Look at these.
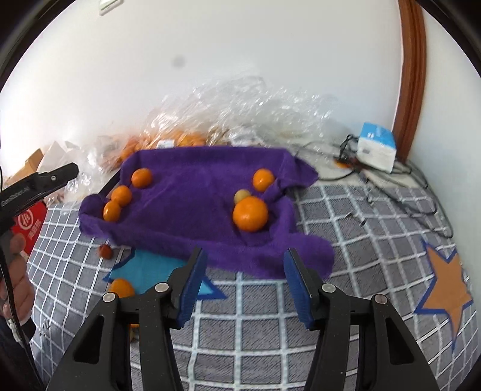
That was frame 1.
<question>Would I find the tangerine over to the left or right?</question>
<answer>left</answer>
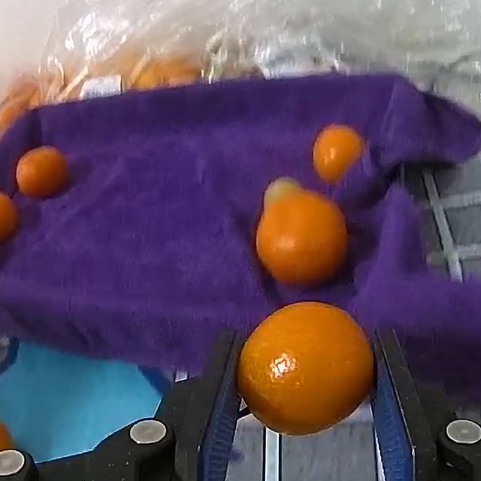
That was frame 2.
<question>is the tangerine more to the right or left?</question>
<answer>right</answer>
